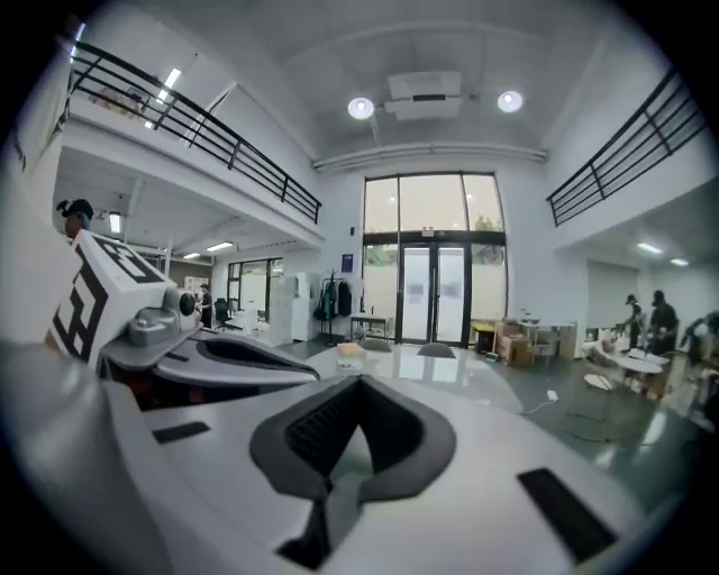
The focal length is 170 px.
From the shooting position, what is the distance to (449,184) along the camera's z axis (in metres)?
3.861

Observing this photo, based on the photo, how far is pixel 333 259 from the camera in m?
4.442

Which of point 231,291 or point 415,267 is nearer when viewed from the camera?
point 415,267

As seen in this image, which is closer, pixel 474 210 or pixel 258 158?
pixel 258 158

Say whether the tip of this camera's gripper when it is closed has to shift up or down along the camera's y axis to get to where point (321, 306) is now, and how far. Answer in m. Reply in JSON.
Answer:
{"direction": "down", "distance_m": 0.351}

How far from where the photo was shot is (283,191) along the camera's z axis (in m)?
3.206

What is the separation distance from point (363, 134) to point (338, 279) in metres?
4.273

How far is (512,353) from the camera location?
2.449 m

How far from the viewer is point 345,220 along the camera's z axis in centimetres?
438.9

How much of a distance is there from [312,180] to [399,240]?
9.907 ft

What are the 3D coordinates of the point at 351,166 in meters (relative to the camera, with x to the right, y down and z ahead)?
(-0.277, -3.441, 4.114)

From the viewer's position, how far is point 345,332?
4105 millimetres

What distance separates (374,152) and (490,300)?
4754 millimetres

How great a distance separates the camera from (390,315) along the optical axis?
13.948 feet

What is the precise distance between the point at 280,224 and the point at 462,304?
4.473 metres

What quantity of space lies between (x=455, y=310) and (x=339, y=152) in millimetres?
5538

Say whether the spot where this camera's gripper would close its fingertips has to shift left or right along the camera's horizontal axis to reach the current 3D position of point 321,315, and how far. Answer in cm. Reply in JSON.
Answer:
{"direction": "left", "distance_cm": 96.6}

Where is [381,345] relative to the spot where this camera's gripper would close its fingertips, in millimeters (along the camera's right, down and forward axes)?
(182, 423, 1301)

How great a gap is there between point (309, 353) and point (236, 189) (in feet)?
10.731

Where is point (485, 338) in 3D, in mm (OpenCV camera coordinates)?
(2823, 1102, 3252)

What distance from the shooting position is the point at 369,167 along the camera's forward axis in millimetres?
4222

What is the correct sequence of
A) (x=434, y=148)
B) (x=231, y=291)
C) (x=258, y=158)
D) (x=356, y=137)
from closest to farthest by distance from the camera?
(x=258, y=158) < (x=434, y=148) < (x=356, y=137) < (x=231, y=291)

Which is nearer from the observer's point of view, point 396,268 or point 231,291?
point 396,268

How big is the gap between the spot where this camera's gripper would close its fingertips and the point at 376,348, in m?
1.357

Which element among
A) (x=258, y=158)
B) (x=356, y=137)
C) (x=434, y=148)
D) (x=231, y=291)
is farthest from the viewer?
(x=231, y=291)

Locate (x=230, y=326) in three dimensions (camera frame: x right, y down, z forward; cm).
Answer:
(-471.4, 131.6, 519.4)

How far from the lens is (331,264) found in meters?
4.442
